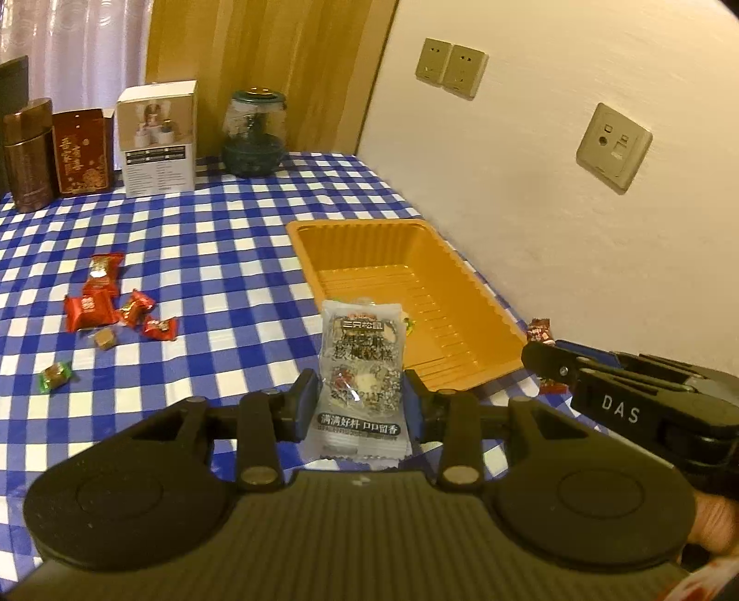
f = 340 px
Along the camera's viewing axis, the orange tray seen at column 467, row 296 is 42 cm out.
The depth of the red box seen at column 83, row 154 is 42 cm.
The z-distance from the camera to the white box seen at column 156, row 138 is 45 cm.
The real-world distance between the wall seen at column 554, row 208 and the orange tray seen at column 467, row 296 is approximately 18 cm.
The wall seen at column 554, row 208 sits 41 cm from the camera.
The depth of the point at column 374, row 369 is 15 cm.
